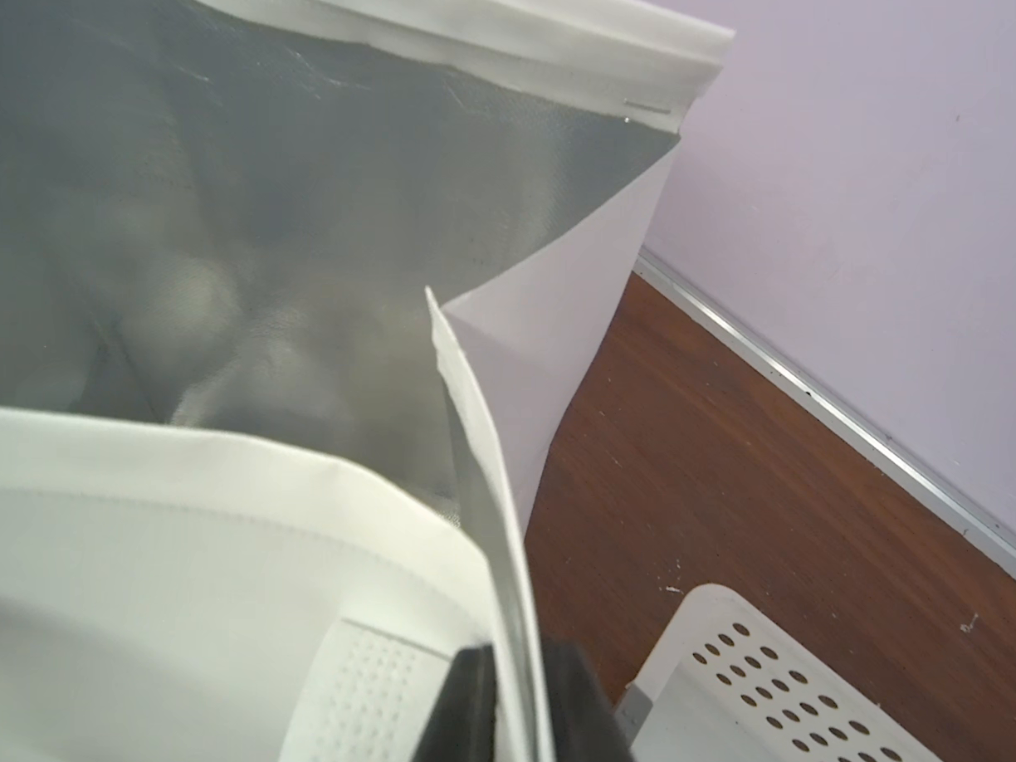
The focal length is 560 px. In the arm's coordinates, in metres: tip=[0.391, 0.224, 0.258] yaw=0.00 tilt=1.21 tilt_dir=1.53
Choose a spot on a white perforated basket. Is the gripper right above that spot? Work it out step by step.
White perforated basket: at (775, 760)
Spot straight below the gripper: (514, 683)
Offset right in the image ≈ 0.182 m
Offset up in the image ≈ 0.031 m (as if seen from straight overhead; perspective puts the point's pixel below the landing spot)
Image right, in the arm's axes = (cos(yaw), sin(yaw)) = (cos(0.00), sin(0.00)) = (1.000, 0.000)
Image up, in the arm's axes = (-sin(yaw), cos(yaw)) = (0.000, 1.000)
Move = offset right × image right + offset up × image up = 0.182 × (1.000, 0.000) + 0.031 × (0.000, 1.000) = (0.182, 0.031) m
Goal = tip + move = (0.391, 0.224) + (0.182, 0.031) = (0.573, 0.255) m
Distance to move = √(0.182² + 0.031²) = 0.185 m
Lined up (within 0.02 m)? 0.185 ≥ 0.02, so no
